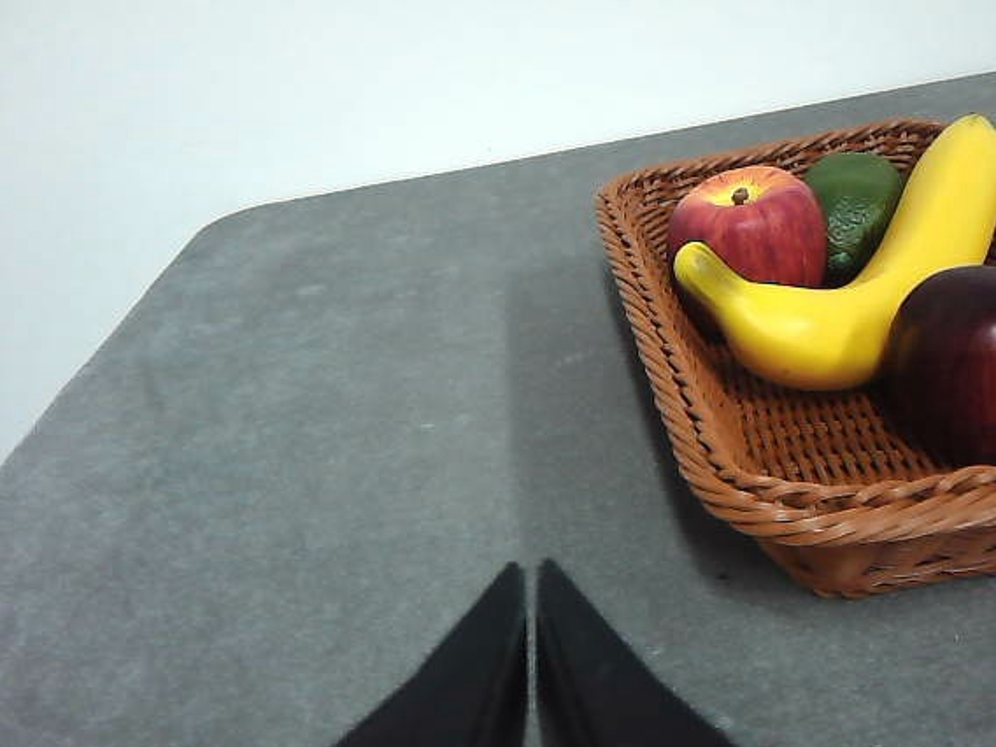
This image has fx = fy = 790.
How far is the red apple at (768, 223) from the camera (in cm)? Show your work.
Physical span ≈ 6.4 cm
Edge pixels: (673, 213), (825, 230)
Span in the image = sqrt((825 - 673)^2 + (230 - 213)^2) = 153 px
Distance from the camera = focal length * physical span / span in the image = 790 * 6.4 / 153 = 33.0 cm
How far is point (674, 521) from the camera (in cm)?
29.4
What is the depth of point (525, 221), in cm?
57.8
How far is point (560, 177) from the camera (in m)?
0.647
